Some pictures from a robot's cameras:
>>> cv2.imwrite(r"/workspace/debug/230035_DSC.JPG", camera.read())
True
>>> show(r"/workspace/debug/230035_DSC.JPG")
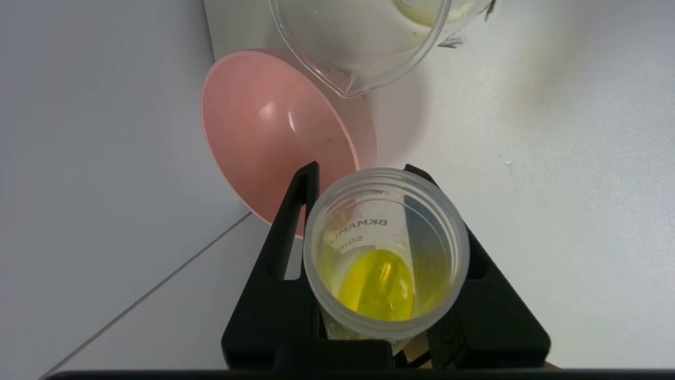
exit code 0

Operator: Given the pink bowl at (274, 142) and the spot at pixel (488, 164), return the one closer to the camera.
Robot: the spot at pixel (488, 164)
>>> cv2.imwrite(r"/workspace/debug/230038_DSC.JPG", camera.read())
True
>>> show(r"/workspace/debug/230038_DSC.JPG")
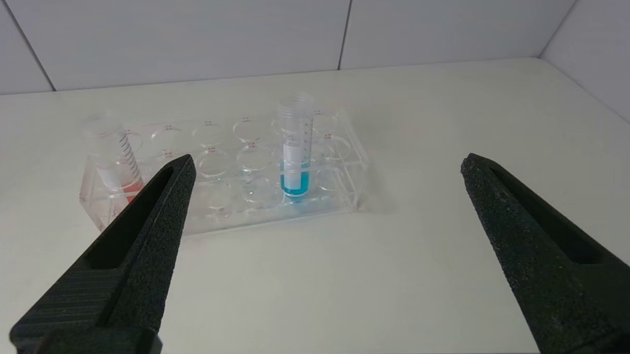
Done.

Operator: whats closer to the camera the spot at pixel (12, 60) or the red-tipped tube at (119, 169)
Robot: the red-tipped tube at (119, 169)
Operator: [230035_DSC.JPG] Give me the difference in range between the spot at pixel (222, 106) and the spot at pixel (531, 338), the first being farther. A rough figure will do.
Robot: 21 cm
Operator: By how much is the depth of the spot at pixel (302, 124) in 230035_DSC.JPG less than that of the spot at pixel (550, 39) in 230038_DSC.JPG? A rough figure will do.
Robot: 32 cm
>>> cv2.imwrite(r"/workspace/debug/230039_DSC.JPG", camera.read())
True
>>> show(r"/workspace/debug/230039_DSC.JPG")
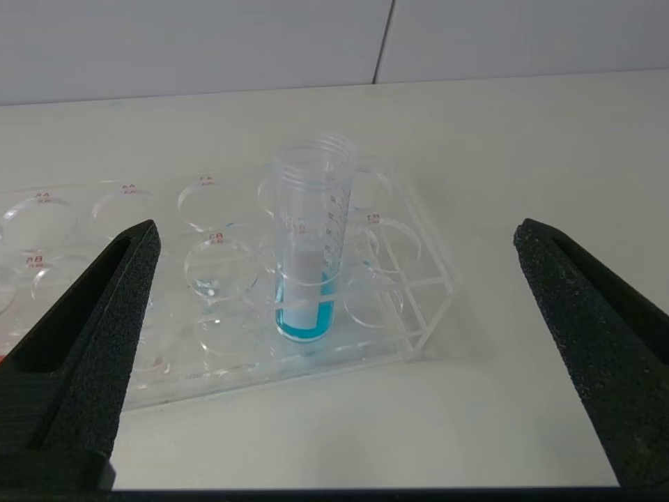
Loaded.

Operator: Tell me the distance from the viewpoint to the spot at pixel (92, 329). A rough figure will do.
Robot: 8 cm
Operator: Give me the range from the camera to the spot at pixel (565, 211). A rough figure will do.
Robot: 35 cm
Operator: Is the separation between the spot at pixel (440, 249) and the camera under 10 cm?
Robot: no
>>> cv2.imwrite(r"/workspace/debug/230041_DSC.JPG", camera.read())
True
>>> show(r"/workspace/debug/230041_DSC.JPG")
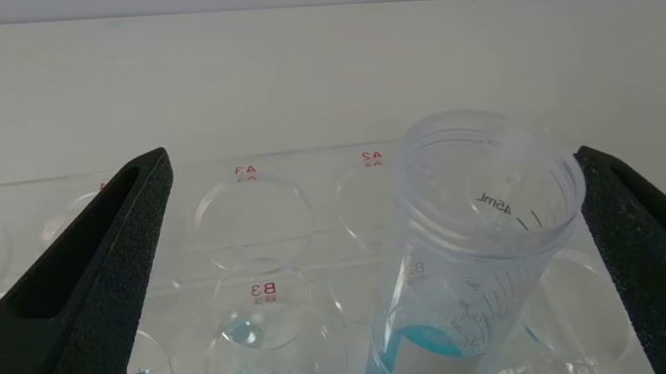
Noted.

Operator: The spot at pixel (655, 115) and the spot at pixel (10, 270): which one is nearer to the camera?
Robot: the spot at pixel (10, 270)
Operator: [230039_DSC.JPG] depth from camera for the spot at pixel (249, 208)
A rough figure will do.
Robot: 31 cm
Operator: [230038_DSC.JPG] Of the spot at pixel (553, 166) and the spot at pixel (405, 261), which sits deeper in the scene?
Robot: the spot at pixel (553, 166)
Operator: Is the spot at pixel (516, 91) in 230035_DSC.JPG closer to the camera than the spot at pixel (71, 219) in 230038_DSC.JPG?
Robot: yes
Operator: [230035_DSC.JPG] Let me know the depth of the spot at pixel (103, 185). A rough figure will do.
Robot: 29 cm
